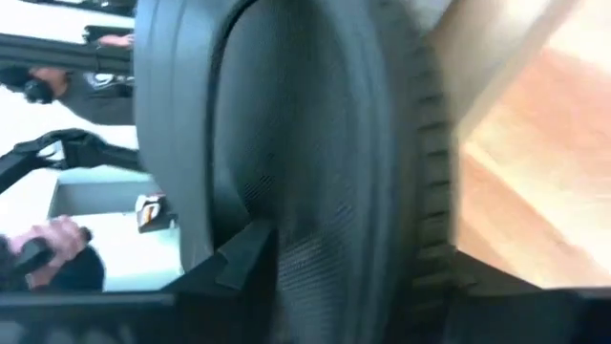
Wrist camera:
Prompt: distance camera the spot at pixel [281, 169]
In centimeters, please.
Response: 10.1 cm

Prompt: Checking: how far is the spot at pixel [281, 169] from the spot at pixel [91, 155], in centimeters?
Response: 71.7 cm

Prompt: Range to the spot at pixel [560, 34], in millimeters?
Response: 202 mm

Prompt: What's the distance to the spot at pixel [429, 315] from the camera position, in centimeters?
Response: 6.8 cm

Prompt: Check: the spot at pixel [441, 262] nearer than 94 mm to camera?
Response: Yes

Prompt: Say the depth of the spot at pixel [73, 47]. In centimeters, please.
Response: 47.6 cm

